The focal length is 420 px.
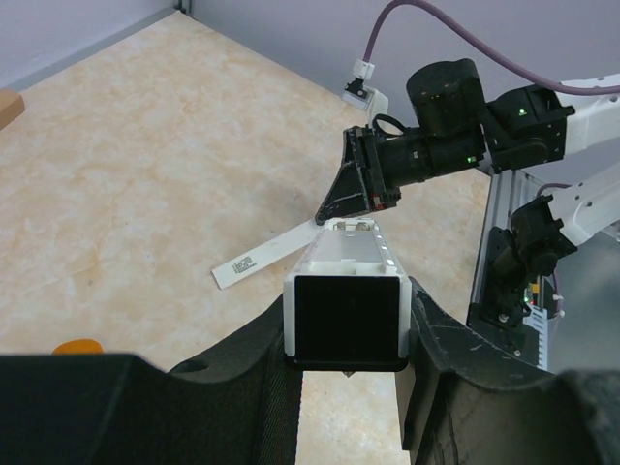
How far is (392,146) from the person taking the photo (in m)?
0.47

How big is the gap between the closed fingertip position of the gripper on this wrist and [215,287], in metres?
0.39

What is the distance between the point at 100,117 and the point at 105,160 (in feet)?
0.28

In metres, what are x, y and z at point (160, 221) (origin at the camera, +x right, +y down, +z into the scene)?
(-0.188, -0.014, 0.553)

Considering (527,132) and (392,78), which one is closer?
(527,132)

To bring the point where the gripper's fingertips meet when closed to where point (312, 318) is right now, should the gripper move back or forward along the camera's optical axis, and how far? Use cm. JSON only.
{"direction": "back", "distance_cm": 5.1}

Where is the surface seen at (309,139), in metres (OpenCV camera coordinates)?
(0.001, -0.161, 0.727)

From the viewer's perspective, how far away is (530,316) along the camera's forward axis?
0.61 m

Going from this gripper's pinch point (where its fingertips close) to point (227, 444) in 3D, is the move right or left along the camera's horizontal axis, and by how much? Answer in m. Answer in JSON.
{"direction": "left", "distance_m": 0.027}

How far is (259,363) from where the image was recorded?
0.264ft

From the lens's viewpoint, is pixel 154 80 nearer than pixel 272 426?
No

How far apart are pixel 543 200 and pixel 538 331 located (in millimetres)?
204

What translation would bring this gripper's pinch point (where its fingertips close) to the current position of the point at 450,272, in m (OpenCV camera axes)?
(0.202, 0.043, 0.481)

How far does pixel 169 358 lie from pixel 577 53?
0.77 meters

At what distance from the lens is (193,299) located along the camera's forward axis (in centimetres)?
50.1

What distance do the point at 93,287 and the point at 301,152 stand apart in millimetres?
367

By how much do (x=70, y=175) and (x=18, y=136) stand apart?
3.55 inches

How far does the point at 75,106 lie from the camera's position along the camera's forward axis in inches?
24.87

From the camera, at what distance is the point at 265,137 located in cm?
70.1

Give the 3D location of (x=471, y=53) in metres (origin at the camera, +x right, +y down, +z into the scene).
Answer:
(0.293, -0.325, 0.730)

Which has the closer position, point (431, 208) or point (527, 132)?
point (527, 132)

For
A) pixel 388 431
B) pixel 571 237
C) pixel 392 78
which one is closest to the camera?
pixel 388 431

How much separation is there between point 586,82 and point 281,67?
0.59 metres

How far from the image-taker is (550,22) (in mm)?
646

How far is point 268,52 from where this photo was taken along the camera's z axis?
2.953 ft

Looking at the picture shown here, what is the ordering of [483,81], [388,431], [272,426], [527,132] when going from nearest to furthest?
[272,426]
[527,132]
[388,431]
[483,81]

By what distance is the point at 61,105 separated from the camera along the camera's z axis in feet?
2.06
